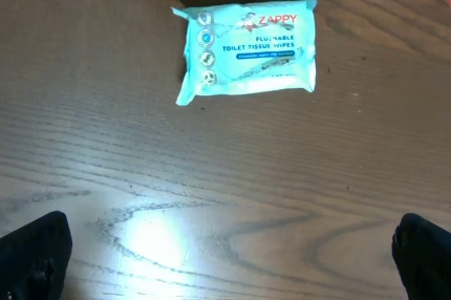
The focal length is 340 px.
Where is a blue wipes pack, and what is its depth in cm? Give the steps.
Position in the image: (250, 54)
Opposite edges: (185, 56), (314, 45)
Apparent span = sqrt((314 - 185)**2 + (56 - 45)**2) = 129 px
Physical span ~ 10.9 cm
Distance = focal length * physical span / apparent span = 340 * 10.9 / 129 = 28.7 cm
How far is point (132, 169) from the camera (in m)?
0.30
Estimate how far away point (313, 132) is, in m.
0.33
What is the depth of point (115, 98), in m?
0.29
